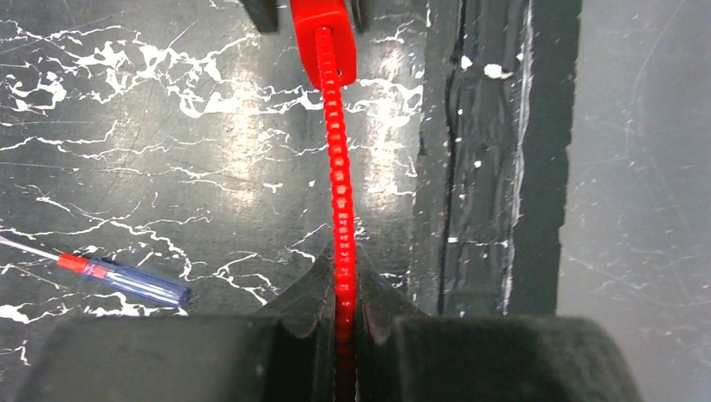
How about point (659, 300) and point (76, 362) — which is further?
point (659, 300)

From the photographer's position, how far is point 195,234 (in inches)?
12.79

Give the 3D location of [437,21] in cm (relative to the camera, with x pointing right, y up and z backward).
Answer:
(7.7, 16.9, -35.2)

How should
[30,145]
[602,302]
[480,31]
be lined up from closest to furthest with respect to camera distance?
1. [30,145]
2. [480,31]
3. [602,302]

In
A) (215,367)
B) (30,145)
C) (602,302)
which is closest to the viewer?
(215,367)

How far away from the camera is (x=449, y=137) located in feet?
1.18

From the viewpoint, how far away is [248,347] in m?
0.03

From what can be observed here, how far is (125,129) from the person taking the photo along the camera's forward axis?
0.31 m

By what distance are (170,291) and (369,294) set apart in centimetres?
27.7

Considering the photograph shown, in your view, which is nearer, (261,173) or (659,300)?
(261,173)

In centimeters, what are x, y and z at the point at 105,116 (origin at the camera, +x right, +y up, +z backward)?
(-21.3, 7.2, -31.2)

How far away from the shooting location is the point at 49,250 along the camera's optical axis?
1.012 ft

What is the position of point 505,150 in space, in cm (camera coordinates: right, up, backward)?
(14.6, 4.9, -36.5)

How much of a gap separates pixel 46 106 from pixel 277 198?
0.20m

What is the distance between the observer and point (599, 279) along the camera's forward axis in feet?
1.25

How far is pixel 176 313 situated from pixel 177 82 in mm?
202

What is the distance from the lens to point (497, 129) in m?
0.36

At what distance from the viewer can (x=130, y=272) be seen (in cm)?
30.9

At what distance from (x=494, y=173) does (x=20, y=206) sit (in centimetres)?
42.3

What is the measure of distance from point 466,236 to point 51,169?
1.227 ft

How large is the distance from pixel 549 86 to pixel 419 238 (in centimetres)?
19.7

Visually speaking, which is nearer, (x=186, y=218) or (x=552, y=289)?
(x=186, y=218)

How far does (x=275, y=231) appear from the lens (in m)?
0.33
